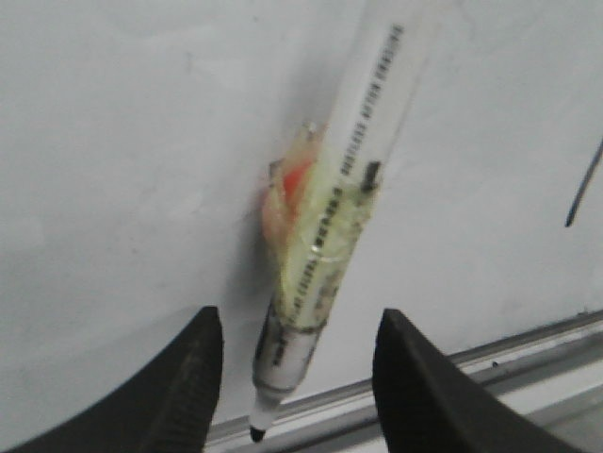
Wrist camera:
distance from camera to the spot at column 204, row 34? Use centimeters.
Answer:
The spot at column 204, row 34 sits about 9.5cm away.
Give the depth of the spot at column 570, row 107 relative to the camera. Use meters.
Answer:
I'd say 0.145m.
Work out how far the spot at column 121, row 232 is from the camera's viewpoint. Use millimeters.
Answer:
Estimated at 109mm.
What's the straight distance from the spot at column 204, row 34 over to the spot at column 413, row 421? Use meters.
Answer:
My estimate is 0.086m.
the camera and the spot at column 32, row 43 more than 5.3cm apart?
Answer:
yes
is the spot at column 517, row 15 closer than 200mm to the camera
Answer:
yes
